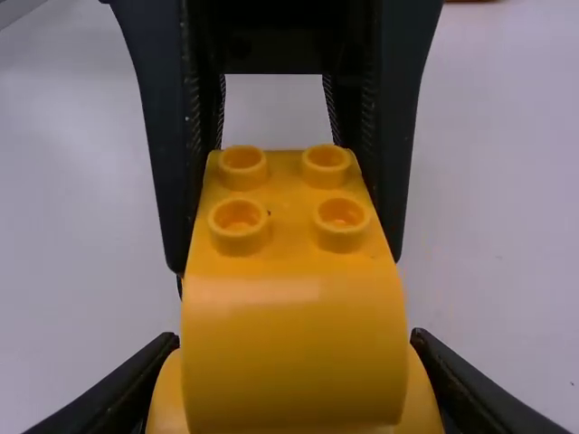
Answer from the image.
depth to pixel (291, 201) = 2.6 in
pixel (273, 181) → pixel (70, 364) length = 3.5 in
pixel (368, 98) z distance from camera = 2.7 in
